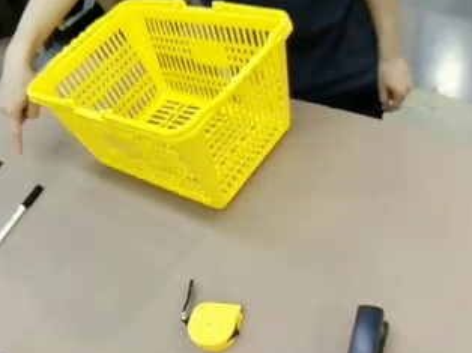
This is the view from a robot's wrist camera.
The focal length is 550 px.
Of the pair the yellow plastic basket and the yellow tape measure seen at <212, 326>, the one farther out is the yellow plastic basket.
